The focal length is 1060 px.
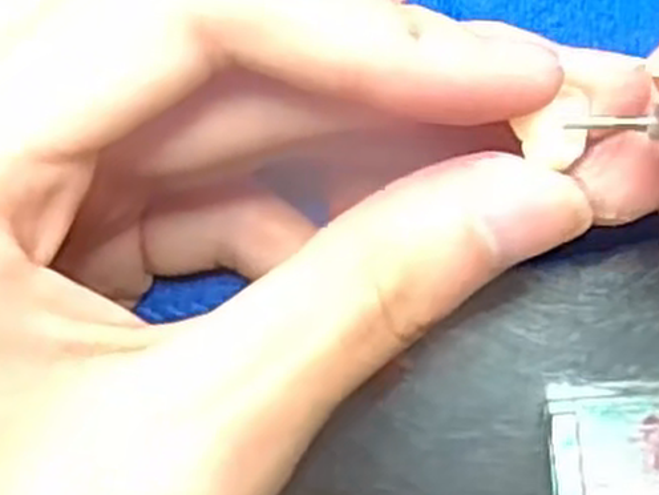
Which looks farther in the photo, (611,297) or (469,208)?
(611,297)

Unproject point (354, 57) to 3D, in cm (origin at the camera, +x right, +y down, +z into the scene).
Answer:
(0.3, -2.2, 12.4)

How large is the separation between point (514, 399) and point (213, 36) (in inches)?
3.66

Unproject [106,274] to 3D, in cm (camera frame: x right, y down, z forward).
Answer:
(-3.6, 0.4, 17.7)

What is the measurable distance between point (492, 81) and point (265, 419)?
50 mm

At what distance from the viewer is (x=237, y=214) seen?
179mm

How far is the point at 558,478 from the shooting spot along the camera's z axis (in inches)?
6.67

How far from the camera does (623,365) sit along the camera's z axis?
18.2 centimetres

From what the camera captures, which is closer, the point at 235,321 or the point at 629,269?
the point at 235,321

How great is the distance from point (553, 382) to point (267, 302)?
0.07m

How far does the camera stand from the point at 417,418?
18.9 cm

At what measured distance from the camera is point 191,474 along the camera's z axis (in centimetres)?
13.0

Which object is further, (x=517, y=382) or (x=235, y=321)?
(x=517, y=382)

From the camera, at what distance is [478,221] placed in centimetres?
13.8

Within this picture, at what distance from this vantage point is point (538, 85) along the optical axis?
130 mm

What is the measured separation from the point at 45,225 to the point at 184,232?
0.159 ft

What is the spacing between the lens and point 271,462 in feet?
0.44

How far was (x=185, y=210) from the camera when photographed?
0.581 feet

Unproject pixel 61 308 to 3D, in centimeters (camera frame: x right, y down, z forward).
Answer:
(-3.2, 0.7, 13.1)

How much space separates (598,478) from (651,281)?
0.03 meters

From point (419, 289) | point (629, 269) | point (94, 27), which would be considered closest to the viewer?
point (94, 27)

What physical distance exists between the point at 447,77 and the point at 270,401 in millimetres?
45

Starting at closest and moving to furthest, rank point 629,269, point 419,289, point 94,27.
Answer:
1. point 94,27
2. point 419,289
3. point 629,269
